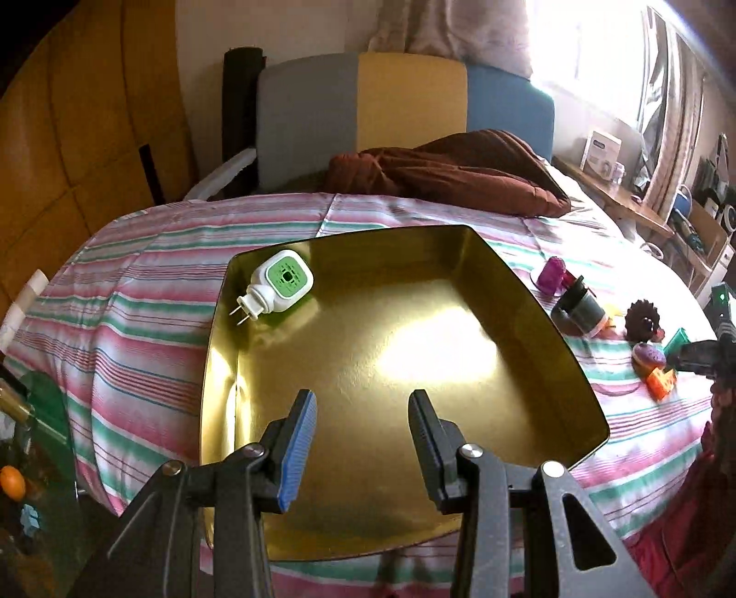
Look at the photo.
Q1. From this vantage point, how far off is the point at (366, 244)?
A1. Approximately 306 mm.

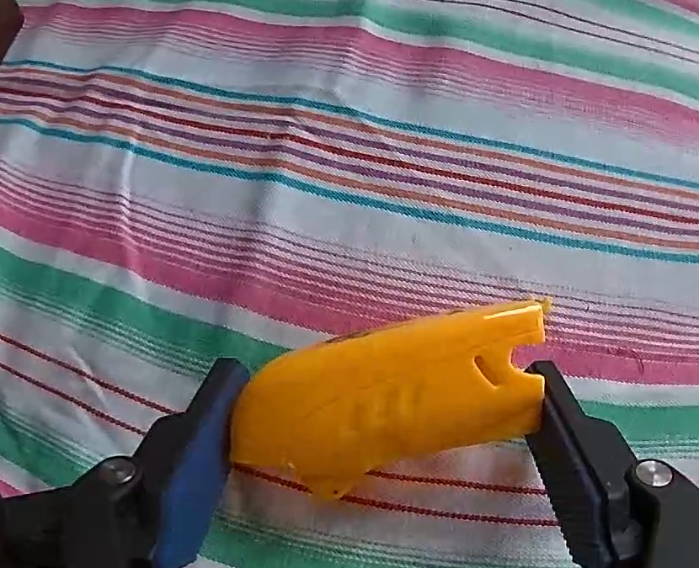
Q2. From this vantage point, how far off is the point at (316, 20)?
A2. Approximately 180 mm.

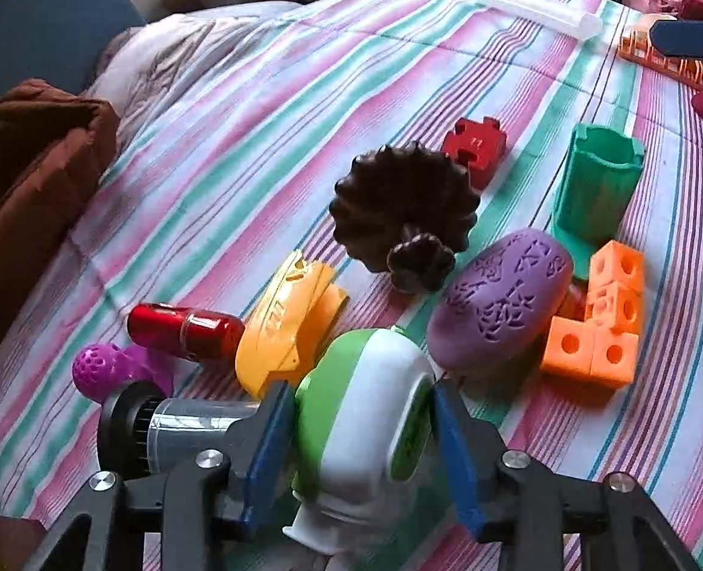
Q3. From this vantage point, how far off is the point at (378, 102)?
A3. Approximately 248 mm.

